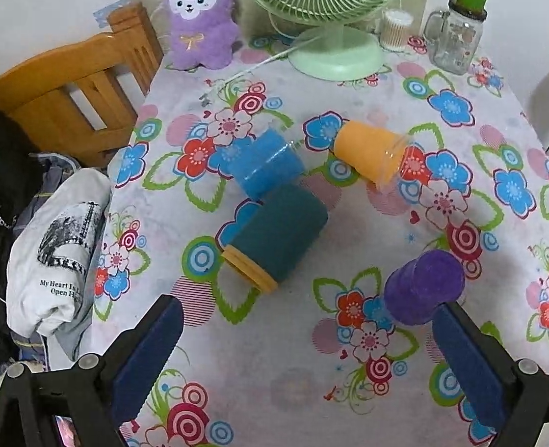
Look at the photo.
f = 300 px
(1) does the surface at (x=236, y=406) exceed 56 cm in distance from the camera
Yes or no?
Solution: no
